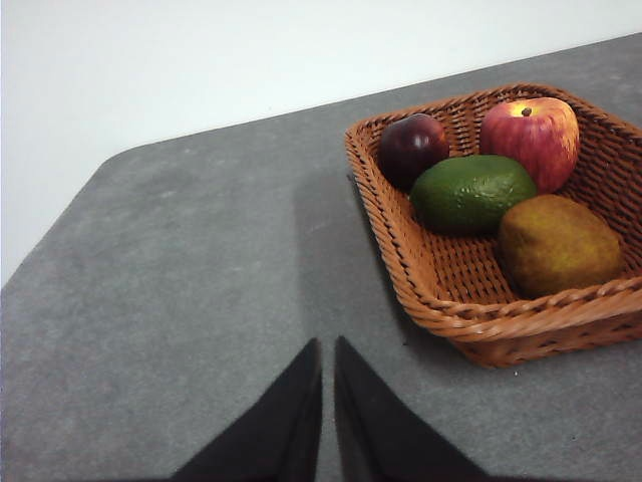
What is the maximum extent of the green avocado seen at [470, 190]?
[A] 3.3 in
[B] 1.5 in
[A] 3.3 in
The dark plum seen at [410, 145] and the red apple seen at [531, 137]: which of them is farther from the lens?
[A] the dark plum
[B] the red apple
[A] the dark plum
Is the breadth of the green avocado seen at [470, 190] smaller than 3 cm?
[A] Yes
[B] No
[B] No
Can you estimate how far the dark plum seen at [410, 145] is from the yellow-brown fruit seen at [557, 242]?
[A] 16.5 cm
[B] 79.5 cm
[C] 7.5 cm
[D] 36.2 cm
[A] 16.5 cm
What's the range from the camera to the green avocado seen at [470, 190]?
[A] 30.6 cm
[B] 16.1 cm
[A] 30.6 cm
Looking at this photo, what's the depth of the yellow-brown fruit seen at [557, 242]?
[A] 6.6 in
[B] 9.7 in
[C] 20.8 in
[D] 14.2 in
[B] 9.7 in
